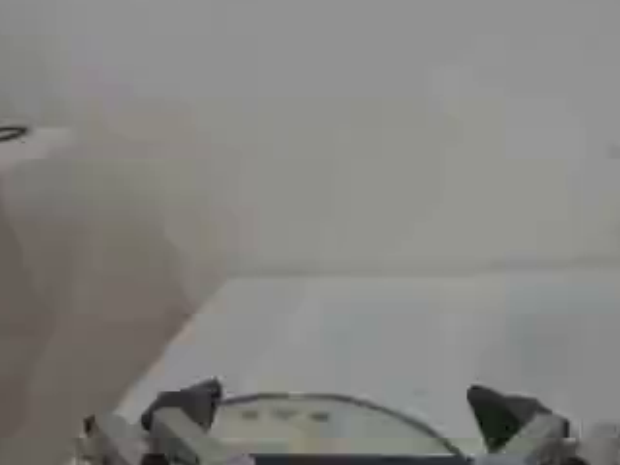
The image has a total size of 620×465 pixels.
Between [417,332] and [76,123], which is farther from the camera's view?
[76,123]

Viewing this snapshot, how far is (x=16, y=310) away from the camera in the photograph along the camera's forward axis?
2.347ft

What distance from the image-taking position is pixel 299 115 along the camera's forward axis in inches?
29.70

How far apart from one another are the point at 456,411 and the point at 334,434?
0.309ft

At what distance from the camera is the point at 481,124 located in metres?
0.710

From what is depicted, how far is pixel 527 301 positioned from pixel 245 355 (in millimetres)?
291

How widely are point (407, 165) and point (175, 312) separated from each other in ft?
1.238

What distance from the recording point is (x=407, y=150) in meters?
0.738

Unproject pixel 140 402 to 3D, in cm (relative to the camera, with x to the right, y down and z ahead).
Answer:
(-14.6, 14.6, 54.8)

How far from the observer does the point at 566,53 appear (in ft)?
2.191

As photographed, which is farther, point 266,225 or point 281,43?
point 266,225

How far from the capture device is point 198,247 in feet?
2.754

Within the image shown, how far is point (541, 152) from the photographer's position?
703 mm

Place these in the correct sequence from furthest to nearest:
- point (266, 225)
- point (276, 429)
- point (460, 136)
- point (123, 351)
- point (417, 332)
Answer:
point (123, 351) > point (266, 225) > point (460, 136) > point (417, 332) > point (276, 429)

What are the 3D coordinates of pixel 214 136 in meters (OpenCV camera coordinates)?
(-0.118, -0.117, 0.787)

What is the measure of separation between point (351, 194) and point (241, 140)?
15.0cm

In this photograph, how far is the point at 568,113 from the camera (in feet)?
2.248

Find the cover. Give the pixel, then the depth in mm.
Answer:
[330, 425], 478 mm
